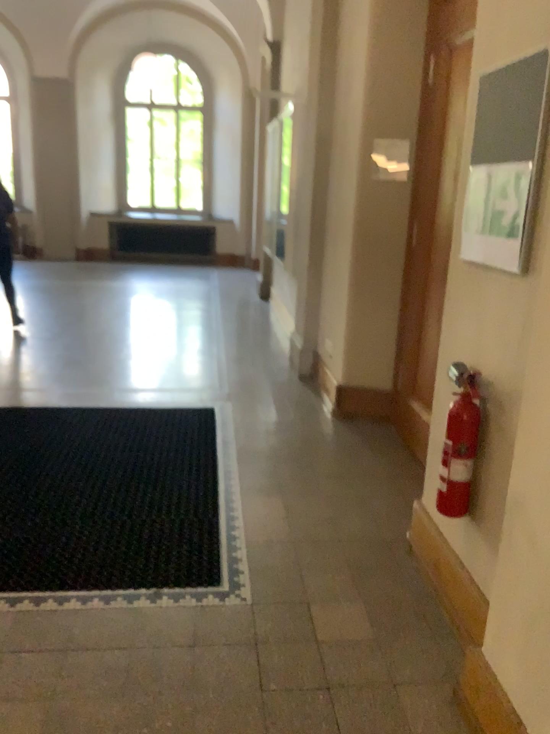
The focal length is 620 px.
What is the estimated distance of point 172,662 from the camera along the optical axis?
1.89 meters

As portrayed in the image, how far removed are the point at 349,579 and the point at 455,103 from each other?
5.93 feet

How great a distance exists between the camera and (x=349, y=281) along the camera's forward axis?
3881 mm

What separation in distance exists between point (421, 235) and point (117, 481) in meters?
2.16

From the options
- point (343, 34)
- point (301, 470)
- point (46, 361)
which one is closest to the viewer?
point (301, 470)

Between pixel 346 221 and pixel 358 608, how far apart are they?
8.09 ft

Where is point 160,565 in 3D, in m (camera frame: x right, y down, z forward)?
(-0.44, 0.79, 2.37)

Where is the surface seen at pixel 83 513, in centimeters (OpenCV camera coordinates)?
(-85, 68, 273)

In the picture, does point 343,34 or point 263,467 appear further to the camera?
point 343,34

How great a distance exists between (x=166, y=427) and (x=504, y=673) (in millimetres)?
2547

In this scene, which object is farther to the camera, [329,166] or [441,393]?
[329,166]

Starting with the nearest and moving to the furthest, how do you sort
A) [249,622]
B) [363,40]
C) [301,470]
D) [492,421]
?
[492,421] < [249,622] < [301,470] < [363,40]

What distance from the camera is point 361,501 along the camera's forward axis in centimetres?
295

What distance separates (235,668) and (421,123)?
302cm

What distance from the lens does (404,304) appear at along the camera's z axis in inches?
149

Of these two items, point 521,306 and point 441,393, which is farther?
point 441,393

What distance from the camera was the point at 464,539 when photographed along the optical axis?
2.06 m

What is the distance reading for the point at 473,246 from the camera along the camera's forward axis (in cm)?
206

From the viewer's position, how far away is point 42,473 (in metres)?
3.08

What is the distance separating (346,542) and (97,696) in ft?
3.89

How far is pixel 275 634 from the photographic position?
2.04 meters

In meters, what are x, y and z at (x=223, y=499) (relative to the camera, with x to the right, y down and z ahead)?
(-0.24, 0.66, 2.91)

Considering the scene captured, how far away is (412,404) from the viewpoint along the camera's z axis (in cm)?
361
